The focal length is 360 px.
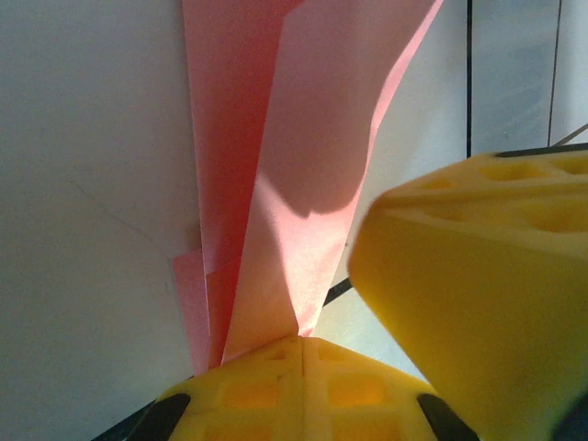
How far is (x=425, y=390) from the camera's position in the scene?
65 millimetres

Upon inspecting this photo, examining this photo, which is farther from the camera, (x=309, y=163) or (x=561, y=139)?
(x=561, y=139)

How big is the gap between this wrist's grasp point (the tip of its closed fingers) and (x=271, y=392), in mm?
22

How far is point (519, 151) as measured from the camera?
0.263ft

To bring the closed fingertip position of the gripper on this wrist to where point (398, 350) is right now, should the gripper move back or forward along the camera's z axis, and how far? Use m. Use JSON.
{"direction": "forward", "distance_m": 0.038}

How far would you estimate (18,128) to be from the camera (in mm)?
51

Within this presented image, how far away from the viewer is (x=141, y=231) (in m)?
0.064

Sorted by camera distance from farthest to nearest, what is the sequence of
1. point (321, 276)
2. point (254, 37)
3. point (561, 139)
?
point (561, 139) > point (321, 276) > point (254, 37)

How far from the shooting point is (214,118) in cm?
6.9

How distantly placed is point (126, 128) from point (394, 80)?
76mm

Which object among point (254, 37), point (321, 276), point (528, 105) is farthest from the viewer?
point (528, 105)

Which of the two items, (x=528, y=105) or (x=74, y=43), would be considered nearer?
(x=74, y=43)

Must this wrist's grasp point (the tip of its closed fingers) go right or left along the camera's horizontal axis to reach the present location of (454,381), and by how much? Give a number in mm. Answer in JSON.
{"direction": "right", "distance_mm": 23}

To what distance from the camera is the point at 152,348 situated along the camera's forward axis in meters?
0.069

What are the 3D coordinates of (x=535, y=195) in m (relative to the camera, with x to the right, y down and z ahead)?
(0.040, -0.004, 0.059)

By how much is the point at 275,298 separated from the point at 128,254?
0.034m

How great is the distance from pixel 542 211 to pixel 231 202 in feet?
0.179

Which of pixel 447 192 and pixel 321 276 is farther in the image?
pixel 321 276

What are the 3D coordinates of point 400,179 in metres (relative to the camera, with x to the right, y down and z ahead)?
(0.034, -0.014, 0.114)

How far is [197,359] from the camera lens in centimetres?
7.6

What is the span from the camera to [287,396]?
6.4 cm

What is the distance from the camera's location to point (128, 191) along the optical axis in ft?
0.203

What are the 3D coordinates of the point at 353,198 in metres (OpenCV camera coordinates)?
(0.016, -0.006, 0.096)

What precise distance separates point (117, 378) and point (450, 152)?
125mm

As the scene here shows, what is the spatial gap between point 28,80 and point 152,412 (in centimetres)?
5.4

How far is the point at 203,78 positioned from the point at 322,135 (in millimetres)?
29

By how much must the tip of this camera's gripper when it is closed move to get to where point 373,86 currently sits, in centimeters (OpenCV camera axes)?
(2.0, -7.0, 0.1)
